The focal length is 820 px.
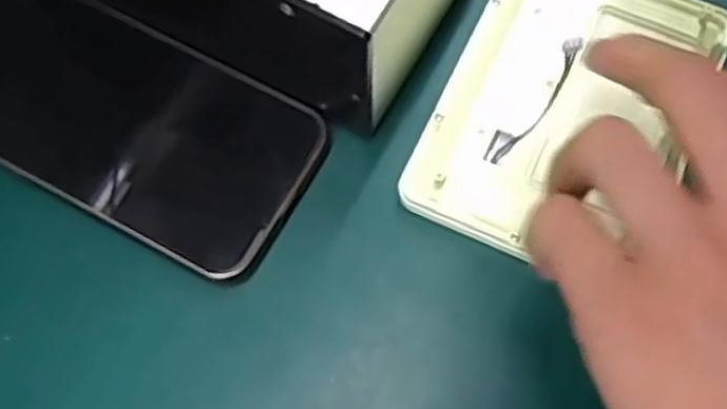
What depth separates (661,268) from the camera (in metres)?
0.198

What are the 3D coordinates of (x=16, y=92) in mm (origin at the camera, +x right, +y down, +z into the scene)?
(-139, -45, 333)

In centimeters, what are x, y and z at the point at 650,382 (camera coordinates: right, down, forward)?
(6.7, 4.1, 18.9)

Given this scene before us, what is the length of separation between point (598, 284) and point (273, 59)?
180 millimetres

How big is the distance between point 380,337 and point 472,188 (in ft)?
0.220

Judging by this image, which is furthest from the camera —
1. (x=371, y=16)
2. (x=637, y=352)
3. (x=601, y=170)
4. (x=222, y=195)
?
(x=222, y=195)

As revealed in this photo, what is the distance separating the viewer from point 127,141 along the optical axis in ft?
1.082

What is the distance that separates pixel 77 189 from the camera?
1.058 feet

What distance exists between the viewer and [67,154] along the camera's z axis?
327mm

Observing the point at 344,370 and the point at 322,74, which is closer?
the point at 344,370

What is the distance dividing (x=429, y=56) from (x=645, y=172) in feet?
0.486

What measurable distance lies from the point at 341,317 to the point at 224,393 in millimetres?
51

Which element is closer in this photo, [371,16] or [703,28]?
[371,16]

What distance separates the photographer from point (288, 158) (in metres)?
0.327

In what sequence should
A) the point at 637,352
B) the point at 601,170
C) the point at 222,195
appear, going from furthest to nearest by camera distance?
1. the point at 222,195
2. the point at 601,170
3. the point at 637,352

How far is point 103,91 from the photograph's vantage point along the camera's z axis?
0.336 m

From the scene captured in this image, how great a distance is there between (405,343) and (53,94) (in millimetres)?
174

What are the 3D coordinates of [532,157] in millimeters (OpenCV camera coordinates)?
(66, -18, 317)

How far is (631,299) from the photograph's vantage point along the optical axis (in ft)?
0.649

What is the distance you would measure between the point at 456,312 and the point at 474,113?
0.262ft

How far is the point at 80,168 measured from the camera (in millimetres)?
325

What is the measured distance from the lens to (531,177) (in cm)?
31.5

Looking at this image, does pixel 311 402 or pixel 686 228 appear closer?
pixel 686 228
